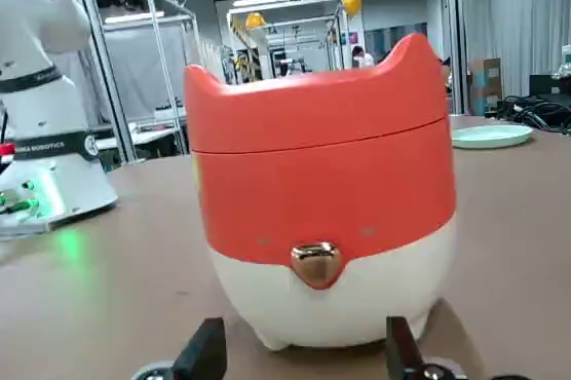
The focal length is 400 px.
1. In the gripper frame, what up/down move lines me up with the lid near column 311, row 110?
up by 3.5 in
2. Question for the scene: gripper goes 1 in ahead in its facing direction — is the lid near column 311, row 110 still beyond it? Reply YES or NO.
YES
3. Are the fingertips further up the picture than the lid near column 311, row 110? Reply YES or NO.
NO
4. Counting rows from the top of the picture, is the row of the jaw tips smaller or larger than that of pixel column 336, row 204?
larger
